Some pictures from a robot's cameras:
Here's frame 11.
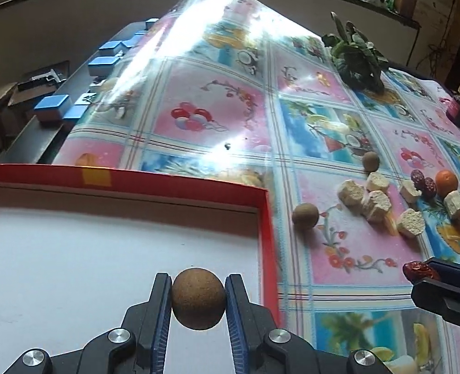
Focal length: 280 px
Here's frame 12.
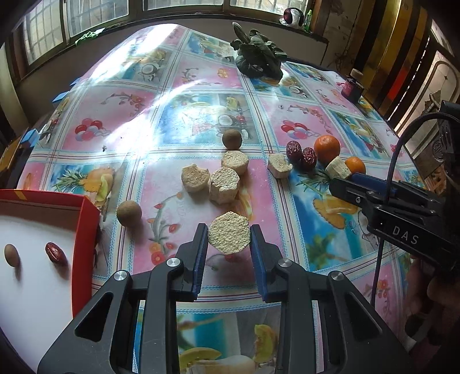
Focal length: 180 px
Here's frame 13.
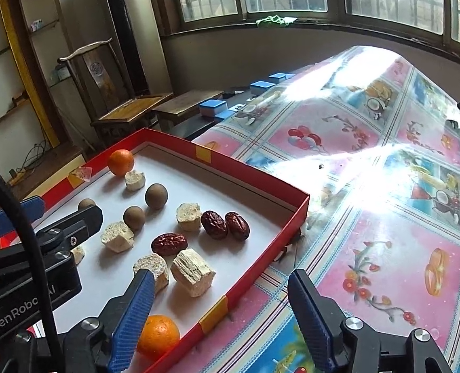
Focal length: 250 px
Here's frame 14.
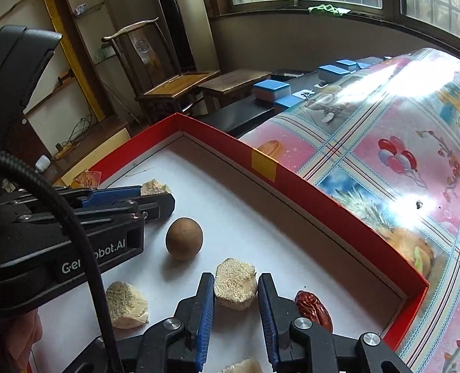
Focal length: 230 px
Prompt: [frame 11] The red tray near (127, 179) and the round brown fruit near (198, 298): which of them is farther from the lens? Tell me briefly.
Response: The red tray is further.

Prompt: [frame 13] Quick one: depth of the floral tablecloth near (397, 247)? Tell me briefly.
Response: 19 centimetres or so.

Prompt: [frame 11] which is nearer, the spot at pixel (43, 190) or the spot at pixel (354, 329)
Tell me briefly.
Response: Closer: the spot at pixel (354, 329)

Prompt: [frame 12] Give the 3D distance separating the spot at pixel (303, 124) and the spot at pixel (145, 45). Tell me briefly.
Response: Around 37 centimetres.

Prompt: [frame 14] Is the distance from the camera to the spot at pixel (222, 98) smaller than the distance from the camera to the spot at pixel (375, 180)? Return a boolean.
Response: False

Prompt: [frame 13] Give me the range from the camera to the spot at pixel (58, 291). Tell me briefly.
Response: 8 centimetres.

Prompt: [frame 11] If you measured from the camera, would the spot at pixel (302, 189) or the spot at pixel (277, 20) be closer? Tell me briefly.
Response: The spot at pixel (302, 189) is in front.

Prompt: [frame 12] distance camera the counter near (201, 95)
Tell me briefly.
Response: Estimated at 26 centimetres.

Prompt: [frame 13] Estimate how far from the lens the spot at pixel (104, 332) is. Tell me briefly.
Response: It's roughly 6 centimetres from the lens.

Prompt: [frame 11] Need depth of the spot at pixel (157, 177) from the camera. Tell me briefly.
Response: Estimated at 21 centimetres.

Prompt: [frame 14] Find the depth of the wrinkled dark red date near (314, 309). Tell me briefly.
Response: I'd estimate 10 centimetres.

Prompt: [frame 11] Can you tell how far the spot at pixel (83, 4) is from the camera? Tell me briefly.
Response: Approximately 100 centimetres.

